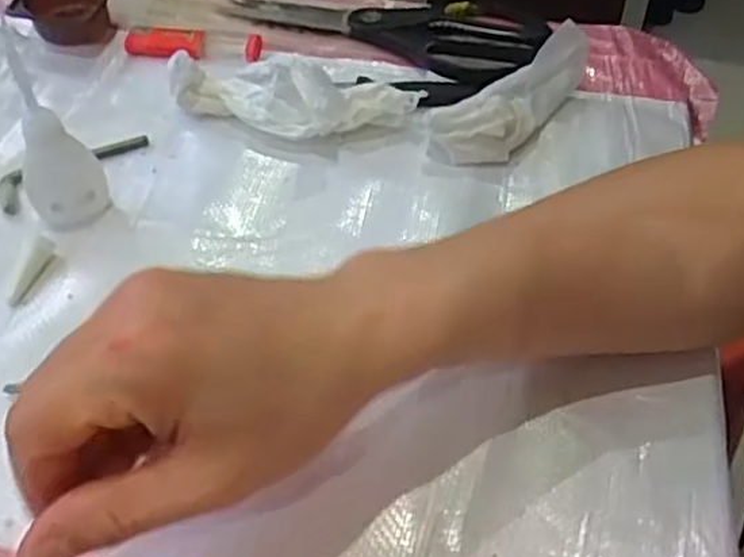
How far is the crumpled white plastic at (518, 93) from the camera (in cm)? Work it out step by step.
Opposite edges: (428, 154), (588, 48)
Actual size ~ 11.5 cm
Size in pixels = sqrt((588 - 428)**2 + (154 - 48)**2) = 192 px
Focal length ~ 800 px
Distance = focal length * actual size / size in pixels = 800 * 11.5 / 192 = 47.9 cm
